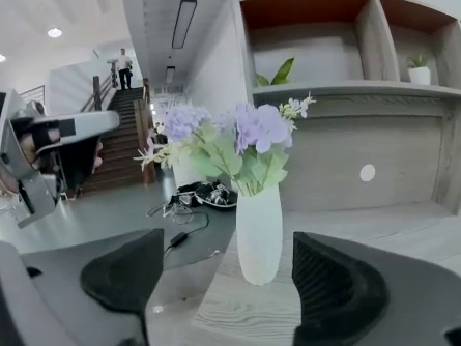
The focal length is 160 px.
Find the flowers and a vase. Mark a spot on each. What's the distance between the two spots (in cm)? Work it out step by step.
Flowers: pixel (243, 139), depth ≈ 16.8 cm
Vase: pixel (261, 236), depth ≈ 20.7 cm
Gap in the image plane ≈ 13.5 cm
Depth gap = 20.7 - 16.8 = 3.9 cm
Total distance = √(gap in the image plane² + depth gap²) = √(13.5² + 3.9²) = 14.1 cm
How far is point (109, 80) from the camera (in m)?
3.878
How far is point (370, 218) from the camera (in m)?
0.339
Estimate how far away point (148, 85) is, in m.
3.623
